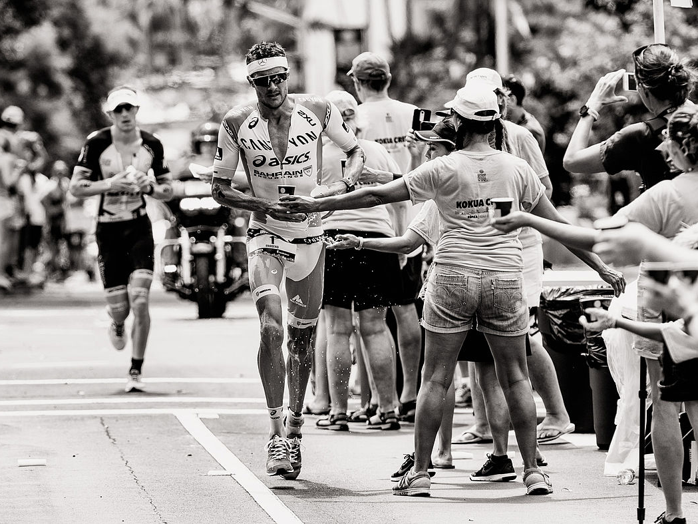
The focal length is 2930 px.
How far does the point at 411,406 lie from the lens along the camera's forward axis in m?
21.7

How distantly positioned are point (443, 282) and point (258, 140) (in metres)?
2.04

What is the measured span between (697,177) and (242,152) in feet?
16.7

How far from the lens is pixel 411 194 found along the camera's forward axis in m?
15.2

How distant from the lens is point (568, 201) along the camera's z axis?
73.5 meters

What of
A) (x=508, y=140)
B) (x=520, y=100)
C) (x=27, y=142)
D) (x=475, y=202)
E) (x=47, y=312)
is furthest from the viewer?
(x=27, y=142)

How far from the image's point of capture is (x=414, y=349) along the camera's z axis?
21377 mm

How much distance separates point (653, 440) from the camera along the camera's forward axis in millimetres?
13733

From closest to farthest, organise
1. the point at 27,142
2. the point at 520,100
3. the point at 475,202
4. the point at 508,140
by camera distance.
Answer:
1. the point at 475,202
2. the point at 508,140
3. the point at 520,100
4. the point at 27,142

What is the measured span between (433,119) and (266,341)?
748cm

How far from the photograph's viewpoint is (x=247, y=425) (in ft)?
68.5

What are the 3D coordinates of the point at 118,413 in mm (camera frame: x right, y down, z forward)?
(-1731, 1132, 21930)

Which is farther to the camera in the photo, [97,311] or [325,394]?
[97,311]

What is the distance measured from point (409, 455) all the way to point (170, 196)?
854 cm

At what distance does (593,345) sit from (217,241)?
20984mm

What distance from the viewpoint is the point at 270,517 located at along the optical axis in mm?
14459

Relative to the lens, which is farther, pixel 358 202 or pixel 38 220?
pixel 38 220

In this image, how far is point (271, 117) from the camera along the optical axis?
17.1 meters

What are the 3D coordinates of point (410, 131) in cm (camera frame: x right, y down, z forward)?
(46, -96, 2161)

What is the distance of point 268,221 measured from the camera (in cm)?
1711

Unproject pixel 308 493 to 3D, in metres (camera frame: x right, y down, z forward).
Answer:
(-0.22, 1.25, 15.84)

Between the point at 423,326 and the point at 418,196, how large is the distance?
2.61 ft

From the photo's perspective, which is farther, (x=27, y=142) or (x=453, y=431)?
(x=27, y=142)
